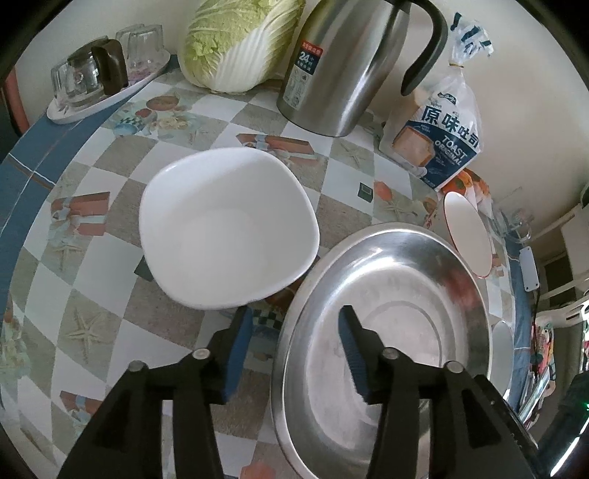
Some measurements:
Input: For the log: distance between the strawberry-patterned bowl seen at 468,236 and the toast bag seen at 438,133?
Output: 14.9 centimeters
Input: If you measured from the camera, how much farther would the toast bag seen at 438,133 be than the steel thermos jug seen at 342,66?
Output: 3.8 centimeters
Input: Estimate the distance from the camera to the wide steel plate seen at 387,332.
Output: 17.1 centimeters
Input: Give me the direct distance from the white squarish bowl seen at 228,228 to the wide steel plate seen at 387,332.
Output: 16.4 centimeters
